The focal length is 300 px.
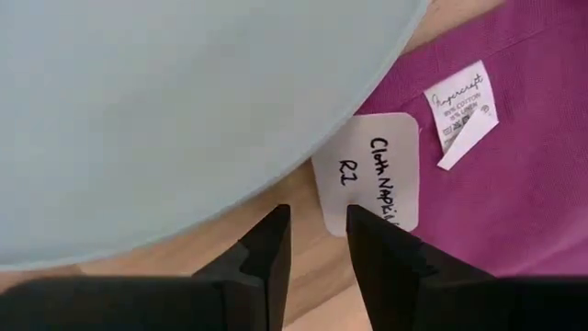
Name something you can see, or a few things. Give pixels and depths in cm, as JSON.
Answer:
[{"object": "white paper label", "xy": [365, 172], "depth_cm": 11.0}, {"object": "small sewn fabric tag", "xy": [461, 109], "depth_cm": 10.9}]

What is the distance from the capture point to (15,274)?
0.11 meters

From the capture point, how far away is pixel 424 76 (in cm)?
10.4

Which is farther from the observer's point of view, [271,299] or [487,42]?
[487,42]

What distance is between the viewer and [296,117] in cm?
9.0

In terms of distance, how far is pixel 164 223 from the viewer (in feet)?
0.29

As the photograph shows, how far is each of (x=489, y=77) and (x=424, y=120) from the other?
0.093 feet

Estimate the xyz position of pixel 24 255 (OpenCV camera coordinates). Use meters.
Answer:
(-0.077, 0.025, 0.083)

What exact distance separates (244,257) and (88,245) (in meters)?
0.05

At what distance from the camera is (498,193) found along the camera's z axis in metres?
0.12

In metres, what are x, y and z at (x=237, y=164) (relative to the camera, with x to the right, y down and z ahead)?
(-0.018, -0.001, 0.090)

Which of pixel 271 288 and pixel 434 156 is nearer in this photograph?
pixel 271 288

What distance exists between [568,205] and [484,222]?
41mm

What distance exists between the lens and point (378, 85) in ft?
0.34

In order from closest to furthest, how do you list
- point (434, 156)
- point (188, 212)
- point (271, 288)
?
point (271, 288) < point (188, 212) < point (434, 156)

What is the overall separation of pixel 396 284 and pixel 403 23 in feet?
0.24

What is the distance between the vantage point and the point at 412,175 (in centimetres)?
11.3

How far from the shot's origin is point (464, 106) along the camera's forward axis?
0.359 feet
